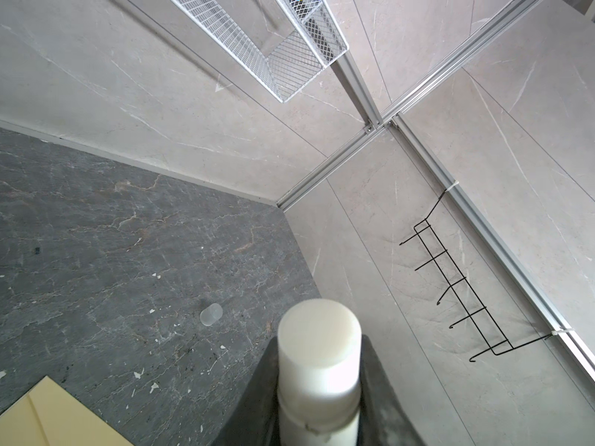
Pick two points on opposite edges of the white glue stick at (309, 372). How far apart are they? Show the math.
Real size ≈ 2.1 cm
Opposite edges: (278, 372), (360, 372)
Size in pixels = 360 − 278 = 82 px
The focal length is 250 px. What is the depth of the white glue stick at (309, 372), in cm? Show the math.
Depth = focal length × real size / size in pixels = 250 × 2.1 / 82 = 6.4 cm
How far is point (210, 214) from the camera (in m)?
0.56
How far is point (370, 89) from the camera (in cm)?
66.5
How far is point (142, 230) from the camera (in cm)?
40.6
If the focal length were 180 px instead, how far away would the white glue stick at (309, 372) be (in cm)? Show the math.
Depth = focal length × real size / size in pixels = 180 × 2.1 / 82 = 4.6 cm
